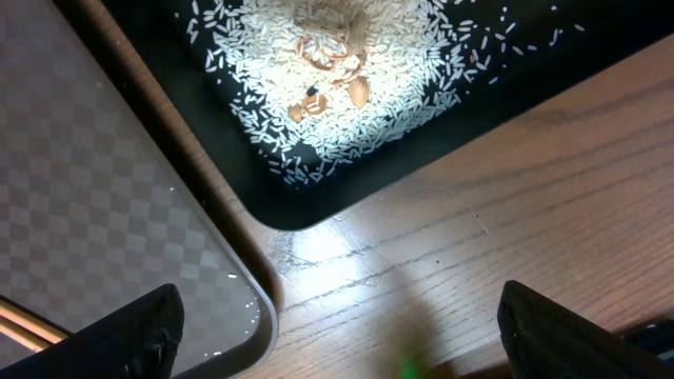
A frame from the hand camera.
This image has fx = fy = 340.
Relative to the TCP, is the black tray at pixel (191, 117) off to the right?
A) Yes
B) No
B
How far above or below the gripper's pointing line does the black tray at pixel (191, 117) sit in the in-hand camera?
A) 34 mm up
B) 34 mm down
A
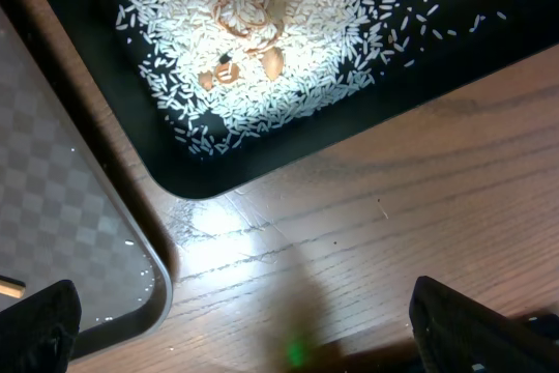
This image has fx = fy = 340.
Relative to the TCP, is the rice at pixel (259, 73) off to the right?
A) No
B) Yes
B
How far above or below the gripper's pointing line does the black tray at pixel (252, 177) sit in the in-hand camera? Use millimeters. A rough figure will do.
3 mm up
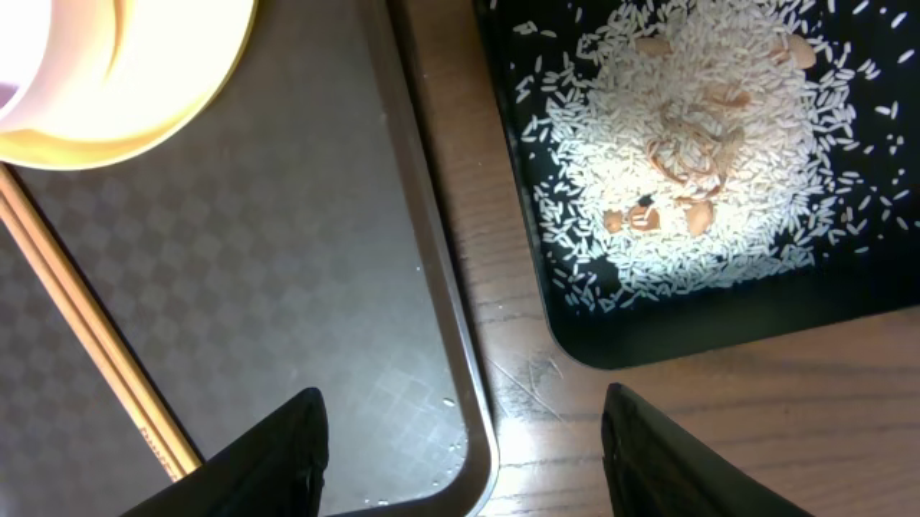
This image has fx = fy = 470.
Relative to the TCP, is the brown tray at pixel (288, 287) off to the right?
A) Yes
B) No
B
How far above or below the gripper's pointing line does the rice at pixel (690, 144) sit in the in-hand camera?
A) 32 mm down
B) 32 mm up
B
